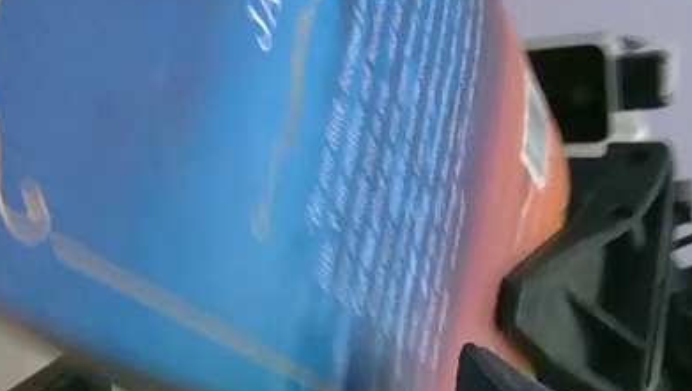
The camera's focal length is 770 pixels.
[request] How far would I have to move to get from the spot at (220, 25) to the spot at (154, 317) in a straight line, in centimetres?
[reply] 5 centimeters
[request] How distant is the spot at (94, 308) from the blue cover @ (234, 137), in centimetres?
[reply] 4 centimeters
[request] need distance the spot at (284, 275) to the spot at (560, 264)
Use centimetres.
[reply] 12 centimeters
[request] Of the blue cover @ (234, 137) and the spot at (560, 264), which lies nearer to the camera?
[reply] the blue cover @ (234, 137)
[request] Tell me how far into the scene the spot at (284, 275) sits, measured from the camera. Use centimetres.
[reply] 13 centimeters
[request] Estimate the camera's range to the spot at (172, 114). Use centimetres.
[reply] 11 centimeters
[request] how much deeper in the frame is the spot at (301, 96) than the spot at (94, 308)
Use centimetres.
[reply] 4 centimeters
[request] In this photo, does the spot at (154, 317) lie less than 4 centimeters from the point the shot was taken from?
[reply] no
